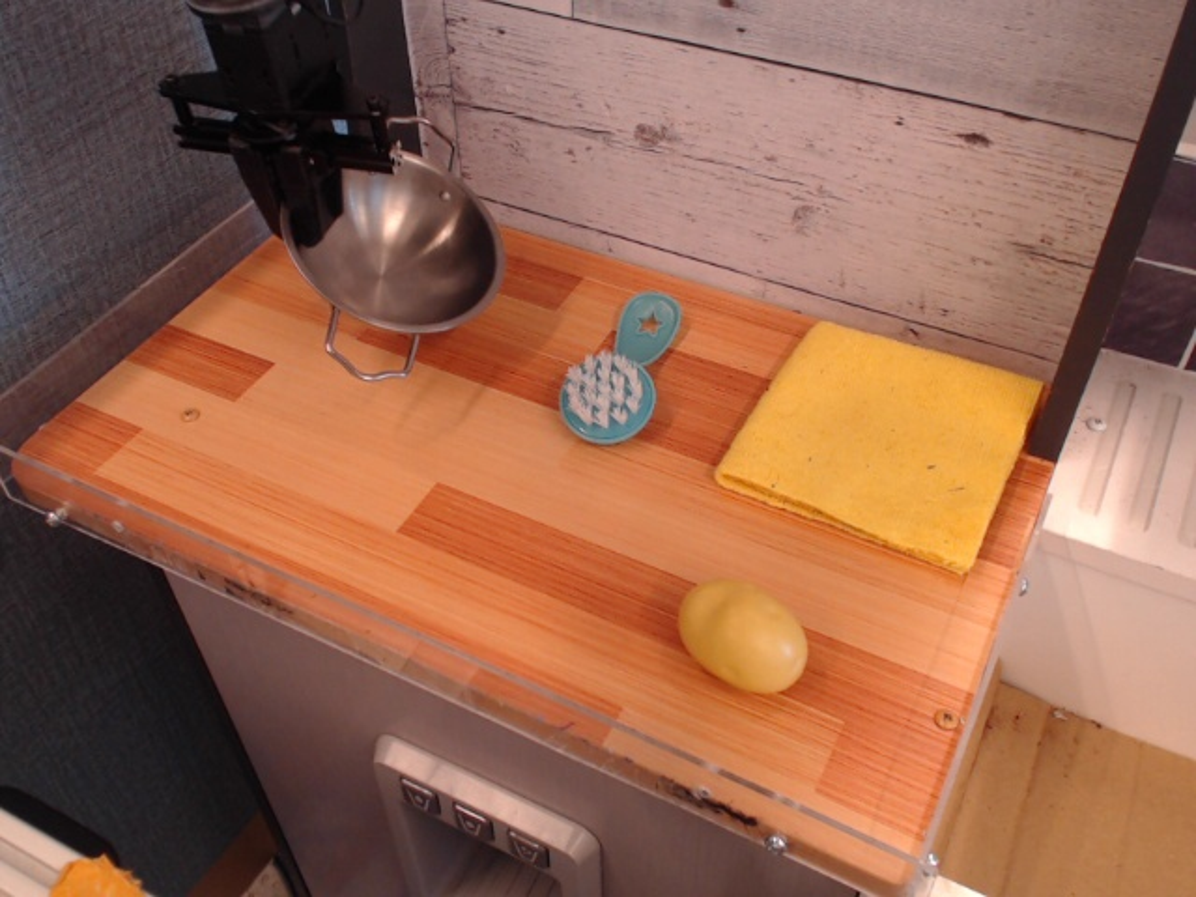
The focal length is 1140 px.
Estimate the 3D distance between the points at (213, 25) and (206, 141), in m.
0.064
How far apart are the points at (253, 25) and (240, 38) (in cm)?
1.0
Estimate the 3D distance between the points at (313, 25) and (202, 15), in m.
0.049
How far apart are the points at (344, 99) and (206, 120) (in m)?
0.073
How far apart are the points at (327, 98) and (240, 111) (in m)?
0.036
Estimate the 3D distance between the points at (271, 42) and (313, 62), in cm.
3.0
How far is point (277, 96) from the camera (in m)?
0.444
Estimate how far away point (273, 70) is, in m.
0.436
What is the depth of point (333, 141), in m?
0.465
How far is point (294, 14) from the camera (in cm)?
43.9
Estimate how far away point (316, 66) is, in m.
0.461
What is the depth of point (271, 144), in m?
0.472
